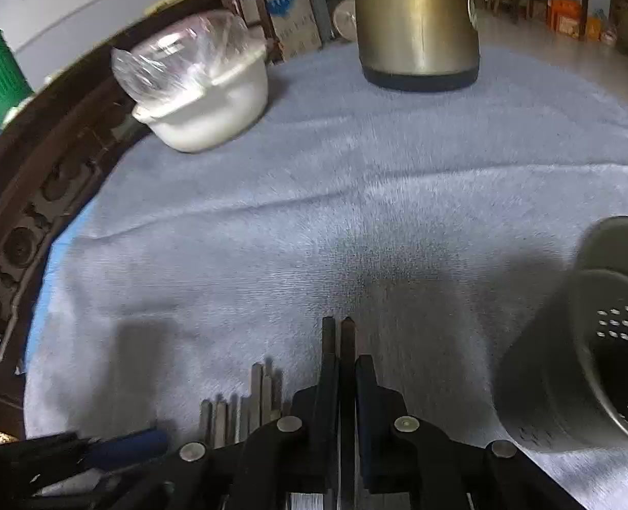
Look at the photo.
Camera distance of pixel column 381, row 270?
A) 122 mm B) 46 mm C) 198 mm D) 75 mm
C
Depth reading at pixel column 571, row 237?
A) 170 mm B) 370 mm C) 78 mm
A
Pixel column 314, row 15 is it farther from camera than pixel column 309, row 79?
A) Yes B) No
A
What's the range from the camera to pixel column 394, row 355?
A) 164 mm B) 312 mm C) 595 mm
A
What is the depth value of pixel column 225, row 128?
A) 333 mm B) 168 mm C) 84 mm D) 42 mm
A
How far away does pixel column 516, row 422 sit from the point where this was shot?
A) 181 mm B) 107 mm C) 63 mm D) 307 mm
B
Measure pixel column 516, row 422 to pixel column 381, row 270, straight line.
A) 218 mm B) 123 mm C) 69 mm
B
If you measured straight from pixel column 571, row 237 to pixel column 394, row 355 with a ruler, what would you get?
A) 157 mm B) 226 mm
A
